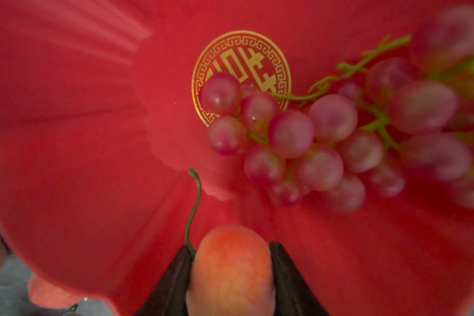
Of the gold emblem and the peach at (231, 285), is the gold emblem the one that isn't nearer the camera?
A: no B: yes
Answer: B
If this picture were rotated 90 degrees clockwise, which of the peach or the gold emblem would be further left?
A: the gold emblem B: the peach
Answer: B
